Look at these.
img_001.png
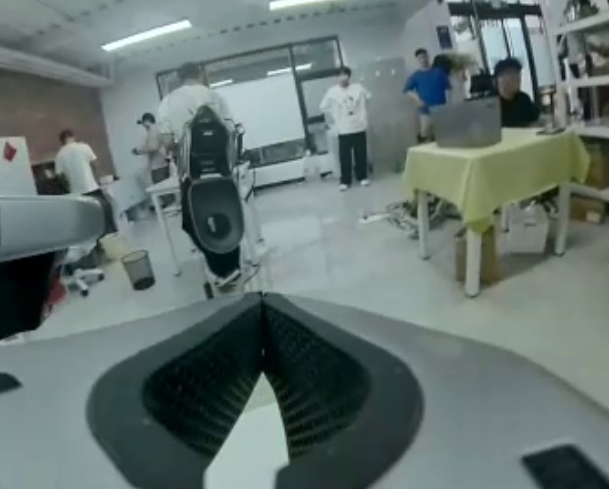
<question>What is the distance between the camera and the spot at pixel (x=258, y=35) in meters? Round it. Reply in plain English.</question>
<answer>Seen from the camera, the spot at pixel (x=258, y=35) lies at a depth of 3.8 m.</answer>
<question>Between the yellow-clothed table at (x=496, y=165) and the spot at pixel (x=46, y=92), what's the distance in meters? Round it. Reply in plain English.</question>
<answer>Going straight from the yellow-clothed table at (x=496, y=165) to the spot at pixel (x=46, y=92) covers 5.0 m.</answer>
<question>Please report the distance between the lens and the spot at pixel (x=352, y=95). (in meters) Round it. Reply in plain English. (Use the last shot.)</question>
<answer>Relative to the camera, the spot at pixel (x=352, y=95) sits at a depth of 3.4 m.</answer>
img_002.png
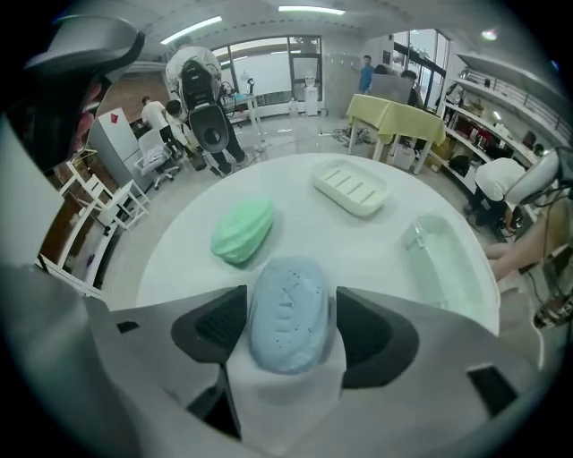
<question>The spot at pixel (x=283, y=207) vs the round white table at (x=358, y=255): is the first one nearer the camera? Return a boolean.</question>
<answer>False</answer>
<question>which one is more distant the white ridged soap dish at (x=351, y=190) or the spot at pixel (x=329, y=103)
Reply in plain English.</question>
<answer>Ranking the white ridged soap dish at (x=351, y=190) and the spot at pixel (x=329, y=103) by depth, the farther comes out as the spot at pixel (x=329, y=103).</answer>
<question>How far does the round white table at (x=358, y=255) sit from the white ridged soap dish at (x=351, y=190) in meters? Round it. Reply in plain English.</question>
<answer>In the real scene, the white ridged soap dish at (x=351, y=190) and the round white table at (x=358, y=255) are separated by 0.1 m, point to point.</answer>
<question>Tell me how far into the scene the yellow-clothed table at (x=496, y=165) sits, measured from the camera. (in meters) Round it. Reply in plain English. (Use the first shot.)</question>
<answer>The yellow-clothed table at (x=496, y=165) is at a depth of 1.1 m.</answer>
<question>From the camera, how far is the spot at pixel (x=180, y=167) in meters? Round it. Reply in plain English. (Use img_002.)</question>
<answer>The camera is separated from the spot at pixel (x=180, y=167) by 2.0 m.</answer>
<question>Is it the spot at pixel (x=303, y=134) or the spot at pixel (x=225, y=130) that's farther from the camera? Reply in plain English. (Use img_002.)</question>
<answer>Depth comparison of the spot at pixel (x=303, y=134) and the spot at pixel (x=225, y=130): the farther is the spot at pixel (x=303, y=134).</answer>
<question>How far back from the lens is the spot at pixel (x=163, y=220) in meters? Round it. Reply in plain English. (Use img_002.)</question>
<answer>The camera depth at the spot at pixel (x=163, y=220) is 1.2 m.</answer>
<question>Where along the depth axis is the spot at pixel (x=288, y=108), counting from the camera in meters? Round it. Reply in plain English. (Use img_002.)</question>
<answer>Looking through the camera, the spot at pixel (x=288, y=108) is about 3.4 m away.</answer>
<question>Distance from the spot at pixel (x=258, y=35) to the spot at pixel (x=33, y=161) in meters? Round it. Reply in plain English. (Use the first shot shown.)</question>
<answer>The spot at pixel (x=33, y=161) and the spot at pixel (x=258, y=35) are 4.0 m apart.</answer>
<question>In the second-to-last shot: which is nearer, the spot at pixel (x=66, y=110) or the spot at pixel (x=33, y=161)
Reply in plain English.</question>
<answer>Of the spot at pixel (x=66, y=110) and the spot at pixel (x=33, y=161), the lower depth value goes to the spot at pixel (x=33, y=161).</answer>
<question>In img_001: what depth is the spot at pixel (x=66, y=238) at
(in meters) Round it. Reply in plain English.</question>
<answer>The range from the camera to the spot at pixel (x=66, y=238) is 0.1 m.</answer>
